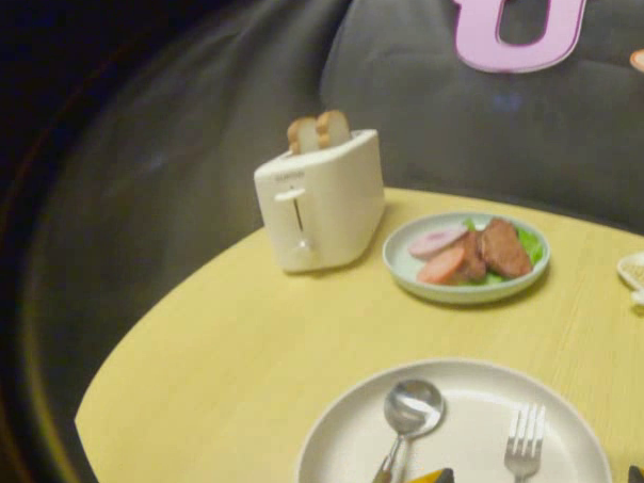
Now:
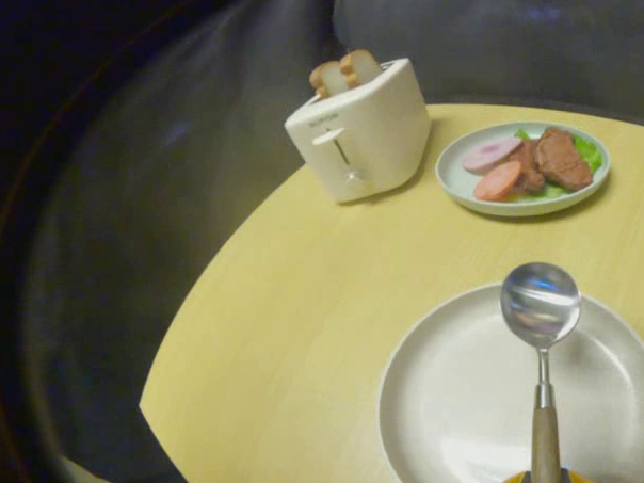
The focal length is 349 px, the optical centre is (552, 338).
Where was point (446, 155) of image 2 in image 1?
[394, 237]
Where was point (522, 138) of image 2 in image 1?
[469, 227]
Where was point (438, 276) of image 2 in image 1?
[373, 354]
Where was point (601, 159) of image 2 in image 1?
[542, 251]
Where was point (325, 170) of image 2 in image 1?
[280, 232]
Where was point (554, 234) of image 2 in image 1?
[491, 321]
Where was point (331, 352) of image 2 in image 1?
[258, 417]
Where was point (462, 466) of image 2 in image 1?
out of view
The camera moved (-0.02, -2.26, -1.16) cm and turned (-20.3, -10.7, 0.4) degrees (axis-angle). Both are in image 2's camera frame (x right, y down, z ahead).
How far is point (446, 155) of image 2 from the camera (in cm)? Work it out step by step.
In image 1: (394, 237)
Lens distortion: too large to triangulate
Depth ≈ 38.2 cm
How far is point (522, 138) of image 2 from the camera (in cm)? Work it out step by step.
In image 1: (469, 227)
Lens distortion: too large to triangulate
Depth ≈ 39.8 cm
